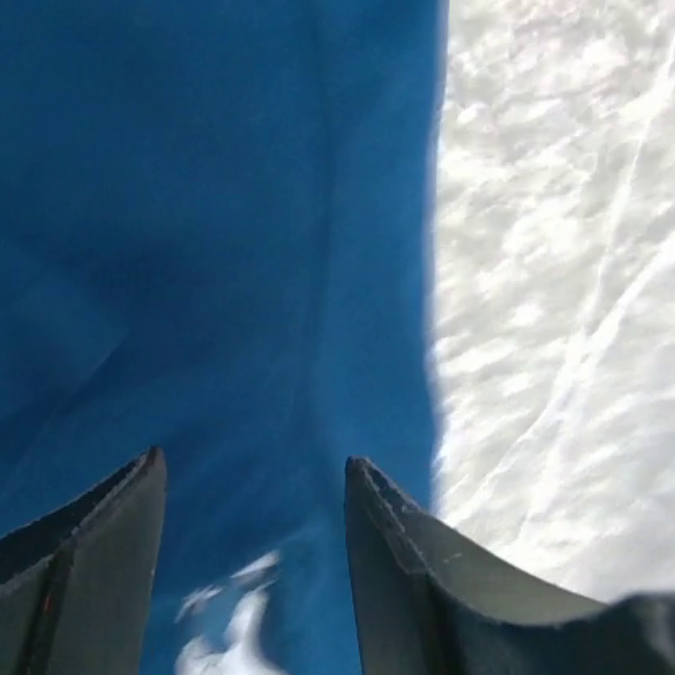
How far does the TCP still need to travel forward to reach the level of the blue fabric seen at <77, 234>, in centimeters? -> 5.2 centimeters
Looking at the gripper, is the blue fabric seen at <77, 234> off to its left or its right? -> Left
